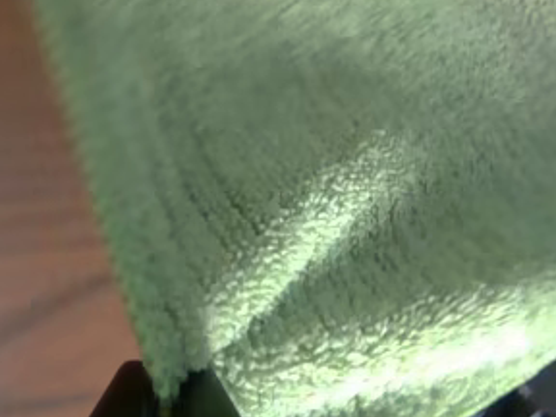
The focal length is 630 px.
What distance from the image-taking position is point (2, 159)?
161mm

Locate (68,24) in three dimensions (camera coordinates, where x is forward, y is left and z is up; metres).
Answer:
(0.147, 0.052, 0.046)

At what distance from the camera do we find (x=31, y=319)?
0.656 ft

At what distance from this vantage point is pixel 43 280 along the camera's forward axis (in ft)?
0.641

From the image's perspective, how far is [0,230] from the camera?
0.173m

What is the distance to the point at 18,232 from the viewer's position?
17.8 centimetres

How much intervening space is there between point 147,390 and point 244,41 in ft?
0.403

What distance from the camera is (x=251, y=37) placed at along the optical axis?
0.182 metres

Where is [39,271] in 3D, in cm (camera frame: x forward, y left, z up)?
(19.1, 7.6, -2.0)

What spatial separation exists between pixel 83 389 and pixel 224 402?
0.181 metres

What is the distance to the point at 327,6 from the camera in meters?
0.198

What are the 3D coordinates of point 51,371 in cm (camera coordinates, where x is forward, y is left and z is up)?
(22.0, 8.2, -6.0)

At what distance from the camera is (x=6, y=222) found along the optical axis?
17.3cm

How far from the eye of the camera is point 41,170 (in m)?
0.172
